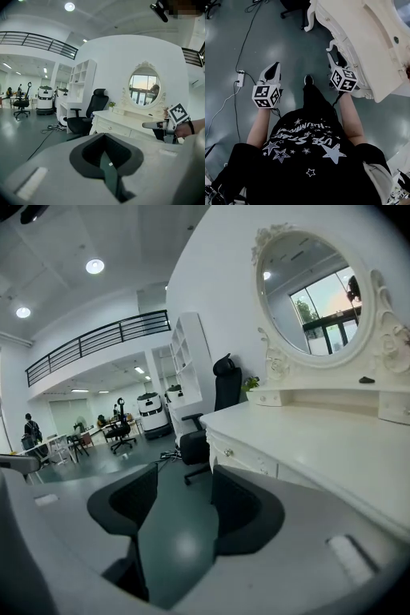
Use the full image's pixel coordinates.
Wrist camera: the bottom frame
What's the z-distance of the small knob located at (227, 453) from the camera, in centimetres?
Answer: 45.8 centimetres.
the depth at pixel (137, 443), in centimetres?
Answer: 248.8 centimetres.
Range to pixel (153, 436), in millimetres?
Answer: 2579 millimetres.
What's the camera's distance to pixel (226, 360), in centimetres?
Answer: 95.5 centimetres.
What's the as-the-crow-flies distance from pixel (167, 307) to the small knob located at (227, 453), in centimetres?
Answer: 412.1 centimetres.
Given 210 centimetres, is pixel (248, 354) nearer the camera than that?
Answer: Yes.
